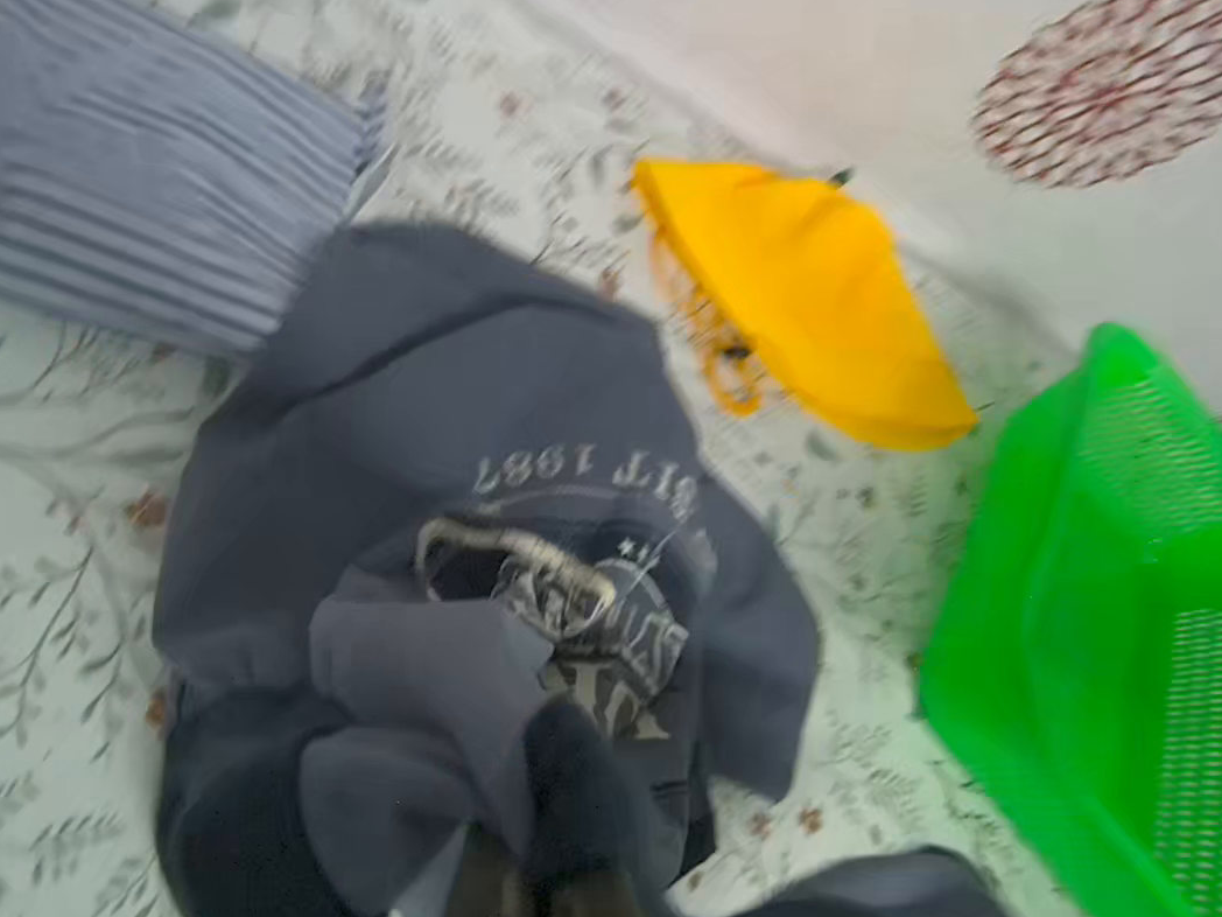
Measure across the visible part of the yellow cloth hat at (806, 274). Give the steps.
Real size ≈ 25.5 cm
Edges: (721, 163), (938, 446)
Size in pixels = √((938 - 721)² + (446 - 163)²) = 357 px
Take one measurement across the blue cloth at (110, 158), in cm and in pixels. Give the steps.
Real size ≈ 14.4 cm
Edges: (45, 311), (170, 19)
Size in pixels = √((170 - 45)² + (311 - 19)²) = 318 px
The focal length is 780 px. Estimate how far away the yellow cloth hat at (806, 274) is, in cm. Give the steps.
Depth = focal length × real size / size in pixels = 780 × 25.5 / 357 = 55.7 cm
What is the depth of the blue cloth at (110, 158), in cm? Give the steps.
Depth = focal length × real size / size in pixels = 780 × 14.4 / 318 = 35.3 cm
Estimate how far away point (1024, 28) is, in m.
0.542
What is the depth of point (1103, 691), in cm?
58.6
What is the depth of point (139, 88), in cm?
34.8
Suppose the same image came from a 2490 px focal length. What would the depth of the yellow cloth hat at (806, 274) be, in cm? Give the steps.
Depth = focal length × real size / size in pixels = 2490 × 25.5 / 357 = 177.9 cm
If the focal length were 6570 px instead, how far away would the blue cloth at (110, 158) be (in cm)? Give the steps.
Depth = focal length × real size / size in pixels = 6570 × 14.4 / 318 = 297.5 cm
